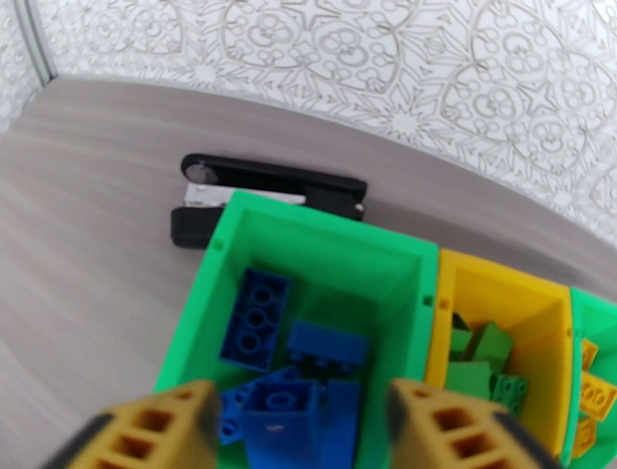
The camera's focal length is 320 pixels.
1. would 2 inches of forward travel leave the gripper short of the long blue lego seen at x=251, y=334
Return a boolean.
true
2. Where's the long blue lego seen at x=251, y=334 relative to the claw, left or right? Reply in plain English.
To grasp the long blue lego seen at x=251, y=334, the jaws have to slide left.
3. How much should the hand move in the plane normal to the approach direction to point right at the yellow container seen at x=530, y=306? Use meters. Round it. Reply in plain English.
To center the yellow container seen at x=530, y=306 on the tool axis, the gripper moves 0.16 meters right and 0.05 meters down.
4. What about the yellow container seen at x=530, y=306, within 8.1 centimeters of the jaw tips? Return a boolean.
false
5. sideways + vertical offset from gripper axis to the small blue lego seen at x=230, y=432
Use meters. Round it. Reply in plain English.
To line the gripper up with the small blue lego seen at x=230, y=432 in its own frame, it should move 0.05 meters left and 0.10 meters down.
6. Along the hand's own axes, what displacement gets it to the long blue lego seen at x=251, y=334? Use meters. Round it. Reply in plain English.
Measured from the fingertips in the gripper's own frame, the long blue lego seen at x=251, y=334 lies 0.03 meters left, 0.06 meters down and 0.08 meters forward.
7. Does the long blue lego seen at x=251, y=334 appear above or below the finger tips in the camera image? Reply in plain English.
The long blue lego seen at x=251, y=334 appears above the finger tips in the camera image.
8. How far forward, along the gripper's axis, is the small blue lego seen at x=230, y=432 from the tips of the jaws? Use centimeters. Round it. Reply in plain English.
The approach depth from the fingertips to the small blue lego seen at x=230, y=432 is about 4 centimeters.
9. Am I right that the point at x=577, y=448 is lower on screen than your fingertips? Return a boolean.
True.
